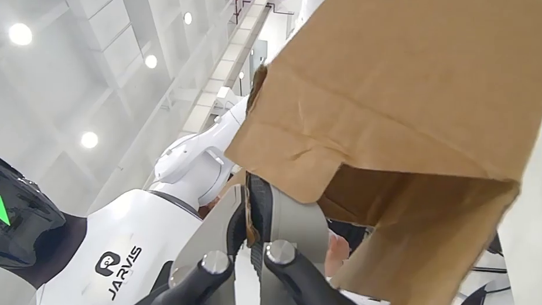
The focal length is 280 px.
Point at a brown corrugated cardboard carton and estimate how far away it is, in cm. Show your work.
Pixel: (400, 112)
Endpoints: (291, 40), (520, 177)
Size in pixels = √((520 - 291)² + (177 - 40)²) = 267 px
True size ≈ 7.8 cm
Depth = focal length · true size / size in pixels = 280 · 7.8 / 267 = 8.2 cm
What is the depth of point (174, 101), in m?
5.574
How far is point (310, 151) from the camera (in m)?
0.085
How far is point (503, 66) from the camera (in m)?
0.083
